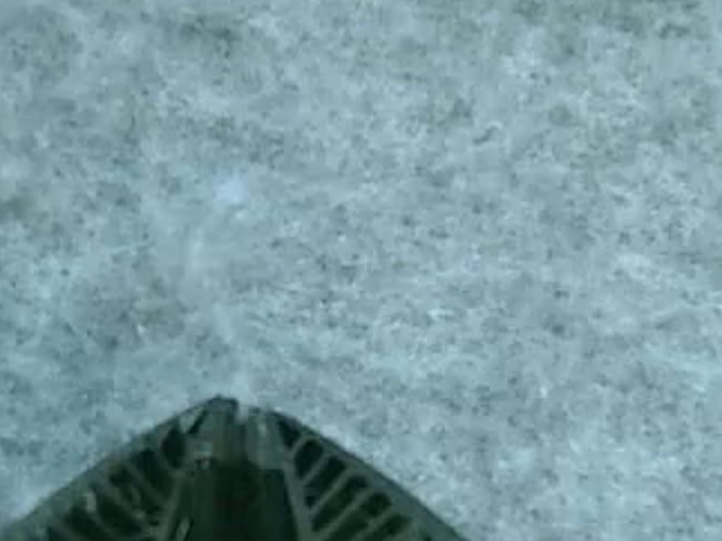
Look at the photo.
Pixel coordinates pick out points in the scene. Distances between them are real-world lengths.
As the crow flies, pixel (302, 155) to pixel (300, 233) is 0.5 inches.
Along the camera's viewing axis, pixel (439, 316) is 6.3 inches out.
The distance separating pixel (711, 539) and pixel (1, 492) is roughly 4.2 inches.
